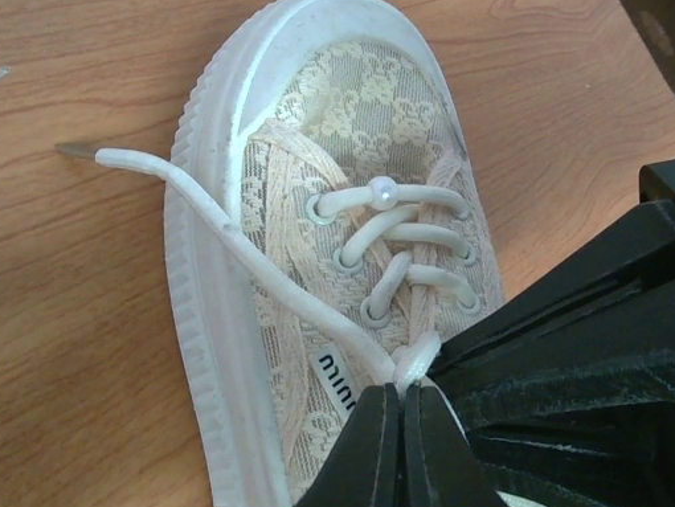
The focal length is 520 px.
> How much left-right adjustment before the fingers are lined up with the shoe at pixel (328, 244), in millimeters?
19 mm left.
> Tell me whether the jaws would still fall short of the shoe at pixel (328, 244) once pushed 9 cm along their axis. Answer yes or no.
No
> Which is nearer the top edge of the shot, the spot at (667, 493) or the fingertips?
The fingertips.
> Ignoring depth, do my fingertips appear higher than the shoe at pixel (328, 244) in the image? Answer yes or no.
No.
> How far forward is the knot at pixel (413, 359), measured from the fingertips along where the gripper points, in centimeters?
Roughly 0.8 cm.
